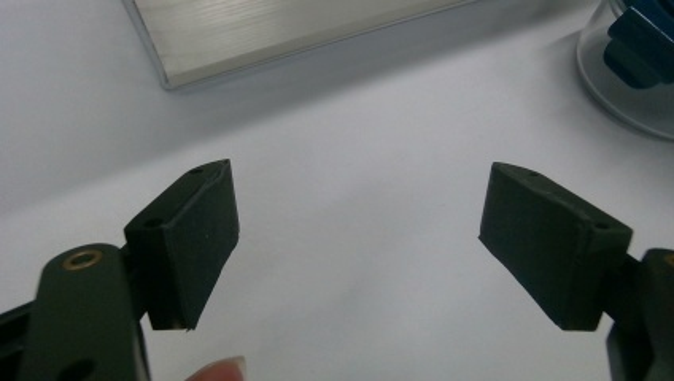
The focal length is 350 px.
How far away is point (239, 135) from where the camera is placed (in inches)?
8.40

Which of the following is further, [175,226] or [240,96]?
[240,96]

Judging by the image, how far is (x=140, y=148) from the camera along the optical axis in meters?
0.20

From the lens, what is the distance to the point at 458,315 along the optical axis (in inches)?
6.94

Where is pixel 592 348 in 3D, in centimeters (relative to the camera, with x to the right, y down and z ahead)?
(13.1, 8.1, 17.5)

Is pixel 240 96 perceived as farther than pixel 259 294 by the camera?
Yes

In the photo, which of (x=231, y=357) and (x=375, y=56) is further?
(x=375, y=56)

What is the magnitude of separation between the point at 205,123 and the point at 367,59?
0.411 feet

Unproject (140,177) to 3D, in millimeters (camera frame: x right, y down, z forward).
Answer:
(-111, -8, 194)

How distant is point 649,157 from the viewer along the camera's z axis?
0.24 meters

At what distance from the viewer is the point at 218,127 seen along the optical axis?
0.704ft

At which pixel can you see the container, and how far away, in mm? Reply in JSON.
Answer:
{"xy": [636, 72], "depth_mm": 207}

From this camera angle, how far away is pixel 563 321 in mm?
79

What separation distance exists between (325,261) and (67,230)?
0.13 metres

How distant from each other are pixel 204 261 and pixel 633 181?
27.4cm

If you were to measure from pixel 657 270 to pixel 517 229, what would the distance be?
0.03m

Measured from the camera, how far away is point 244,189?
0.645ft

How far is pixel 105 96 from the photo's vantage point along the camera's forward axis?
0.712 feet
